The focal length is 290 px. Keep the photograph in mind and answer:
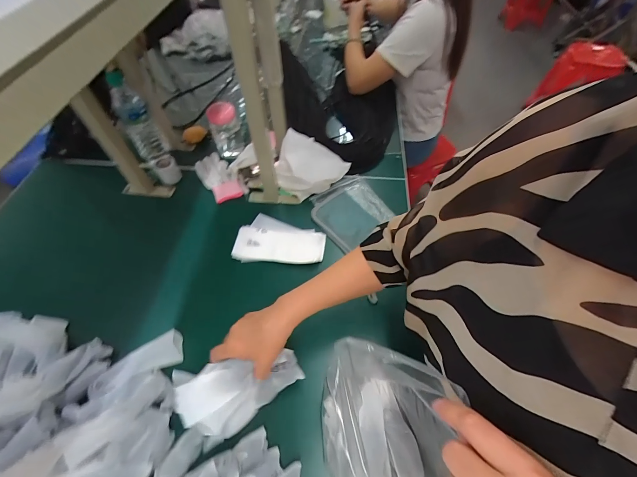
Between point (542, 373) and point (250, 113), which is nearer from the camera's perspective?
point (542, 373)

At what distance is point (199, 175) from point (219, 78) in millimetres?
574

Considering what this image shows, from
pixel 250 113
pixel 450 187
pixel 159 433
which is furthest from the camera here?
pixel 250 113

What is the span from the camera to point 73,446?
14.82 inches

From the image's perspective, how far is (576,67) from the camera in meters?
1.939

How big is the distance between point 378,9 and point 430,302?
127.5 centimetres

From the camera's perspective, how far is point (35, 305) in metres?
0.600

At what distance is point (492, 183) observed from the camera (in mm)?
217

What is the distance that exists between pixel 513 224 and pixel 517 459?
0.479ft

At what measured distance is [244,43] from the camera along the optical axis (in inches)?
18.17

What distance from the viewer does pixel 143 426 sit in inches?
16.65

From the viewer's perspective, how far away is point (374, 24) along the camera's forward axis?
1.361m

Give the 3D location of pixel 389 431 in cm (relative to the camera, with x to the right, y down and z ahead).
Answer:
(9.7, 26.4, 39.5)

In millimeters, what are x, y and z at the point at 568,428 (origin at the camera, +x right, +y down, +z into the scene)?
(150, 114, 173)

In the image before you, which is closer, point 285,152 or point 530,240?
point 530,240

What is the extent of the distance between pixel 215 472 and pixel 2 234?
632mm

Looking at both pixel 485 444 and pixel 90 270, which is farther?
pixel 90 270

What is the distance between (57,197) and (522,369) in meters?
0.850

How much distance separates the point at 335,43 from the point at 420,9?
536mm

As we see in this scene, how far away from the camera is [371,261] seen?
405 millimetres

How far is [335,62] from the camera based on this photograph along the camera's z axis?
3.906ft

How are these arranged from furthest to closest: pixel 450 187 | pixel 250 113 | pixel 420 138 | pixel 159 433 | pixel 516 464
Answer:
pixel 420 138, pixel 250 113, pixel 159 433, pixel 450 187, pixel 516 464

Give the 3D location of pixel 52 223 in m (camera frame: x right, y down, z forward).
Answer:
(-0.564, -0.031, 0.614)
